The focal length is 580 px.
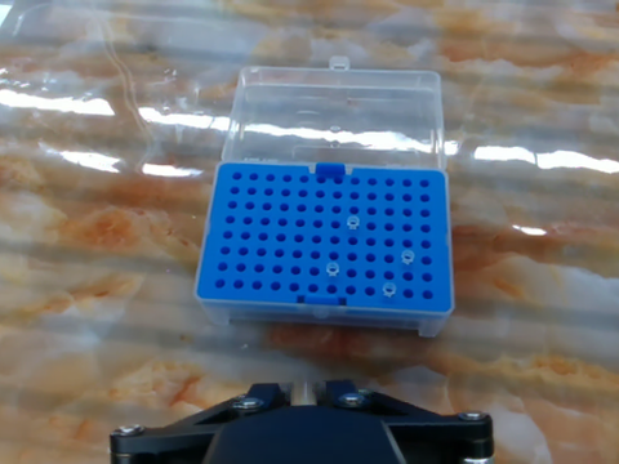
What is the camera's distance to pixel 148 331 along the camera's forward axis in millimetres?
305

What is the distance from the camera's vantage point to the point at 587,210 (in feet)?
1.096

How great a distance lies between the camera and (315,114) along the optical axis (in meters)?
0.373

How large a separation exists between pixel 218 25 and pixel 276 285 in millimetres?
226

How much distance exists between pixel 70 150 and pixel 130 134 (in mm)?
38

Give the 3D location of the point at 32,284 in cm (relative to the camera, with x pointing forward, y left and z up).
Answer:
(32.1, 15.2, -2.9)

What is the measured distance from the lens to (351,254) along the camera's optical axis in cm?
28.7

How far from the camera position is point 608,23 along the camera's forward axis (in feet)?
1.338

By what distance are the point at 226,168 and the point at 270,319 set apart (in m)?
0.085

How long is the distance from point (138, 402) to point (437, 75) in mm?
264

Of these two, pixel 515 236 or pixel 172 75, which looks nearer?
pixel 515 236

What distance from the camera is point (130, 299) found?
0.315 metres

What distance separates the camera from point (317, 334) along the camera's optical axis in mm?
302

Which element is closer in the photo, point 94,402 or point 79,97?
point 94,402

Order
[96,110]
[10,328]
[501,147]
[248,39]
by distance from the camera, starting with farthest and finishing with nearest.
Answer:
[248,39], [96,110], [501,147], [10,328]

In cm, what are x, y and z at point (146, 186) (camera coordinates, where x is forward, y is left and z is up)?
(35.1, 9.8, 2.8)

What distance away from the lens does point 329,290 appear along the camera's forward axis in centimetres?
28.1

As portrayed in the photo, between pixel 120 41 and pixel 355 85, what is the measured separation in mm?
170

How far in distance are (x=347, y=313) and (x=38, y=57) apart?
0.295 m

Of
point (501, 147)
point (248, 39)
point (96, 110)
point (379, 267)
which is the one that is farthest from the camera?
point (248, 39)

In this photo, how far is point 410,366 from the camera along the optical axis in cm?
29.3

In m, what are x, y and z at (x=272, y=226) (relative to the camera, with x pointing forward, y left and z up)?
(0.296, 0.019, 0.003)
